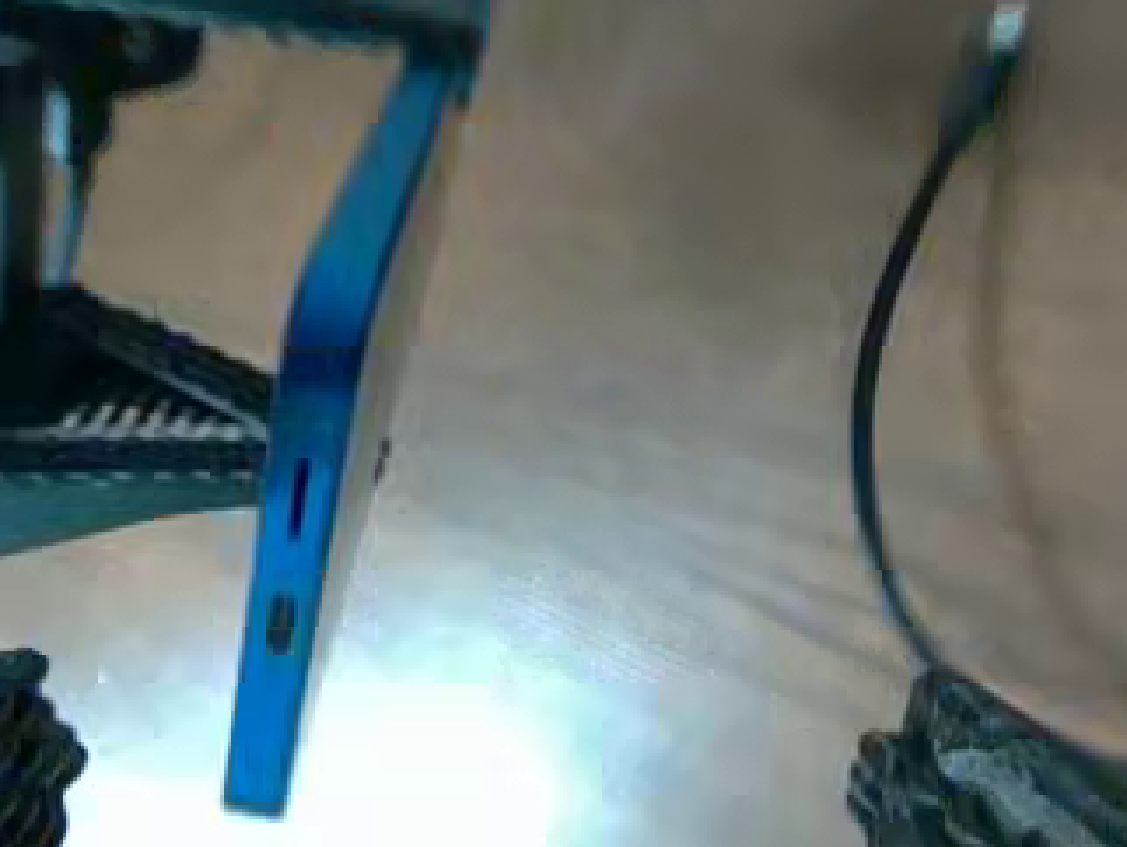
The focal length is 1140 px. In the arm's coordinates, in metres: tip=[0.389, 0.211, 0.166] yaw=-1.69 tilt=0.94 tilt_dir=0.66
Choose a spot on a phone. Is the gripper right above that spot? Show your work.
Phone: pixel (355, 425)
Spot straight below the gripper: (1110, 601)
Gap right in the image ≈ -0.020 m
Gap up in the image ≈ 0.025 m
Image right, in the arm's axes = (cos(yaw), sin(yaw)) = (cos(-1.69), sin(-1.69)) = (-0.119, -0.993)
Image up, in the arm's axes = (-sin(yaw), cos(yaw)) = (0.993, -0.119)
Move = gap right · image right + gap up · image up = -0.020 · (-0.119, -0.993) + 0.025 · (0.993, -0.119) = (0.027, 0.017) m
New position = tip + move = (0.389, 0.211) + (0.027, 0.017) = (0.416, 0.228) m
Length of the move = √(0.027² + 0.017²) = 0.032 m
Lined up (within 0.02 m)? 0.032 ≥ 0.02, so no
